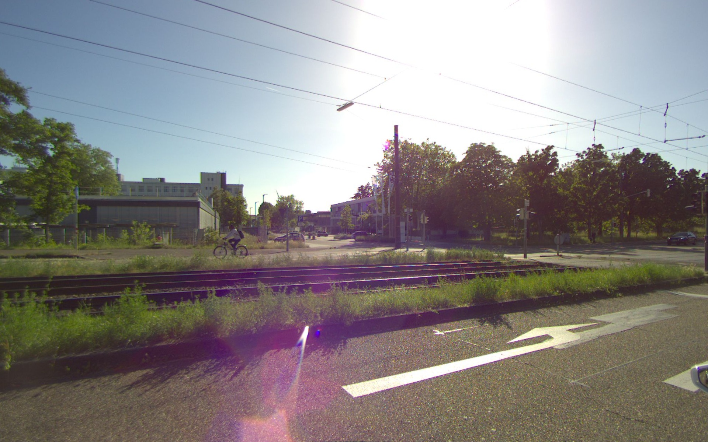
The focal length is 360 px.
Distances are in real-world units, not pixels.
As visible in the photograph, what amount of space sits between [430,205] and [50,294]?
54.0m

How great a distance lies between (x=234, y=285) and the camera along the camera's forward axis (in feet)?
28.3

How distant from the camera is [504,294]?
23.6ft

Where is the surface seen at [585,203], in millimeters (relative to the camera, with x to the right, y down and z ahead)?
(32383, -2749, 51399)

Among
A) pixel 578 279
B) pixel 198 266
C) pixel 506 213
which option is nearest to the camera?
pixel 578 279

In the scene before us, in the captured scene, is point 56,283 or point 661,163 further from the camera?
point 661,163

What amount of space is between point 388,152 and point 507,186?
24.5 metres

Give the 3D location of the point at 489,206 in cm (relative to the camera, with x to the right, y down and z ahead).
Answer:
(1793, -228, 4923)

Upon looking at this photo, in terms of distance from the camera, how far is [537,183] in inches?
1736

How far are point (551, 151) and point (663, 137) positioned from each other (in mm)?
30836

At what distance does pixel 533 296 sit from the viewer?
731cm

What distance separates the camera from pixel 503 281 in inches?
308

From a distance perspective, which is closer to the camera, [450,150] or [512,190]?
[512,190]

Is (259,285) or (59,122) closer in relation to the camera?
(259,285)

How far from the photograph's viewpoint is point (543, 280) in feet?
26.8

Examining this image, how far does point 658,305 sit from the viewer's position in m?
7.32

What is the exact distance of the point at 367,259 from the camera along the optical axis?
14688mm

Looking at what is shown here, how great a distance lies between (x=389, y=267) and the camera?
552 inches

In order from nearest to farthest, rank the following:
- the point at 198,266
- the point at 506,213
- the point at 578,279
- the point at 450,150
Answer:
the point at 578,279
the point at 198,266
the point at 506,213
the point at 450,150

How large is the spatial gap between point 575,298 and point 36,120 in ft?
86.3

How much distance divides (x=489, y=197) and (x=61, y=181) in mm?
40664

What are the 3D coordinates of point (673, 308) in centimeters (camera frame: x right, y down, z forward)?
(613, 158, 701)

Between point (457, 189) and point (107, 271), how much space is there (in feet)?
136
